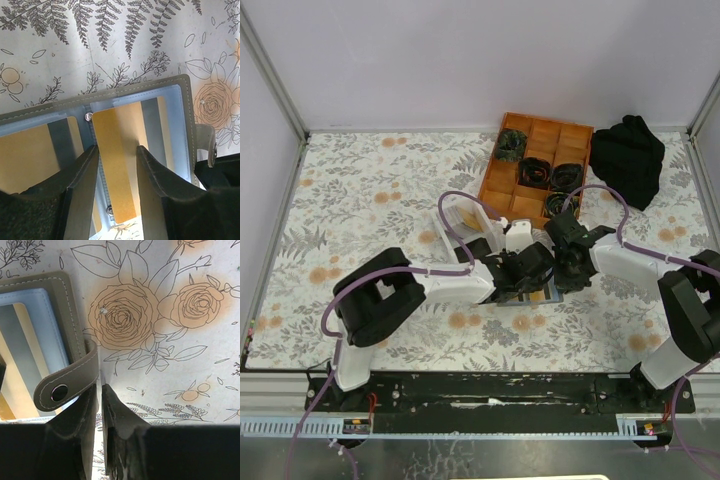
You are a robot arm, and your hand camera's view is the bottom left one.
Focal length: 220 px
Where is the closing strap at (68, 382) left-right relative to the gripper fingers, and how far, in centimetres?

The TCP must translate sideways to align with the closing strap at (68, 382), by 1.5 centimetres left.

